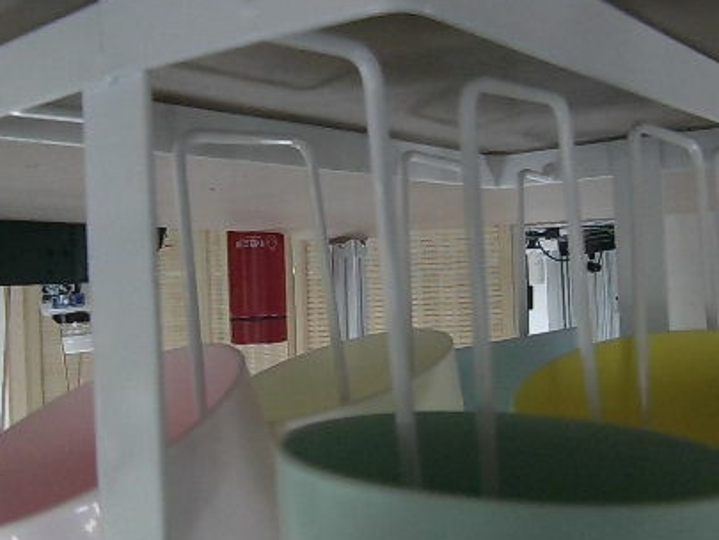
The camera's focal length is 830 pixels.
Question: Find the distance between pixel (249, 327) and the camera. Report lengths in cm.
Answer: Approximately 72.0 cm.

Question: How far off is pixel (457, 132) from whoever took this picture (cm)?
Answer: Approximately 28.9 cm.

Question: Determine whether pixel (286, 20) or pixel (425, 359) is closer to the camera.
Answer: Pixel (286, 20).

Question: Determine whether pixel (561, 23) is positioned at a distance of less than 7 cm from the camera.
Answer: No.

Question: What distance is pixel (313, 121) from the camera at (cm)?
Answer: Approximately 26.4 cm.

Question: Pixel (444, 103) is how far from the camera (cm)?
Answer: Approximately 24.0 cm.

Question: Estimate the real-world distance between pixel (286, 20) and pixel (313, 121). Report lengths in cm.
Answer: Approximately 15.2 cm.

